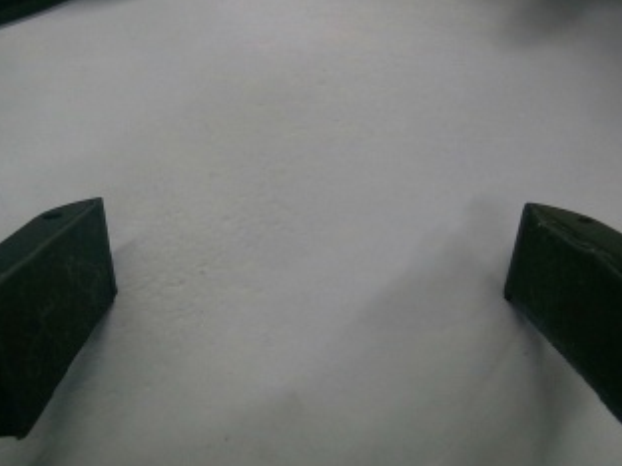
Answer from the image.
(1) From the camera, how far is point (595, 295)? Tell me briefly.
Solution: Estimated at 7.1 cm.
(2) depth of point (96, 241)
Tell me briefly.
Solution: About 8.0 cm.
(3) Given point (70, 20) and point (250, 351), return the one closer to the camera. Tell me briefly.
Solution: It's point (250, 351).
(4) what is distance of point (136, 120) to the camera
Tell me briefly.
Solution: It's about 11.4 cm away.
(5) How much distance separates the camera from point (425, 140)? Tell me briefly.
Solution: Around 12.0 cm.
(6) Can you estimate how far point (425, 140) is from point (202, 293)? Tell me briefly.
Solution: Estimated: 7.2 cm.
